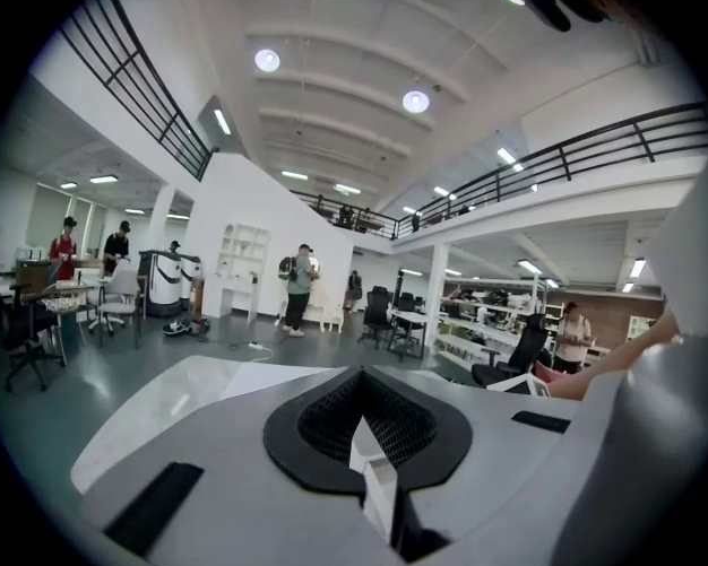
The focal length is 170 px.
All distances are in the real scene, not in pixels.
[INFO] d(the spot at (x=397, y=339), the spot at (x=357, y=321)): 4.8 feet
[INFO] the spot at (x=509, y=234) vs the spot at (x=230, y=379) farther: the spot at (x=509, y=234)
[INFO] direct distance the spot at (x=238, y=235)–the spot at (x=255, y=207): 2.3 feet
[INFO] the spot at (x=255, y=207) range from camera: 10.3 feet
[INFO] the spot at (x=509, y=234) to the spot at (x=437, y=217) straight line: 7.6 feet
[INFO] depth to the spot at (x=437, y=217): 13.9 feet
